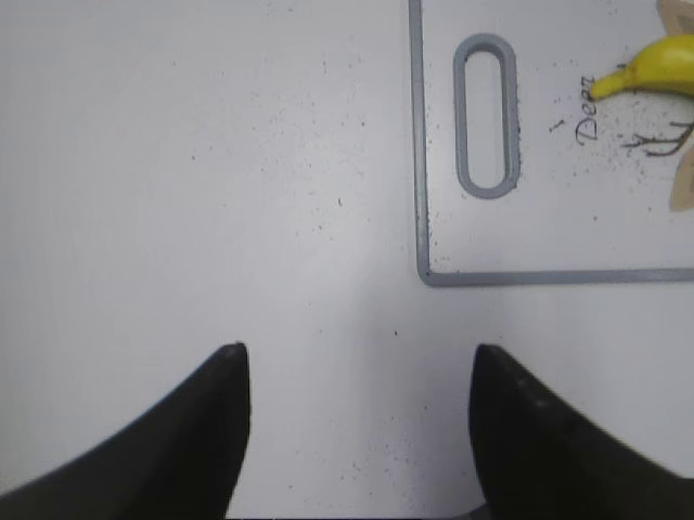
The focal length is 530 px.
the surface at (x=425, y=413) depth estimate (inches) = 14
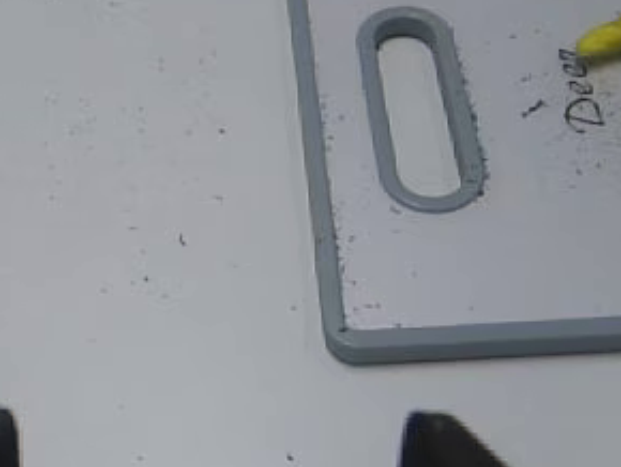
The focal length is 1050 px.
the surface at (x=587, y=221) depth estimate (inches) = 16
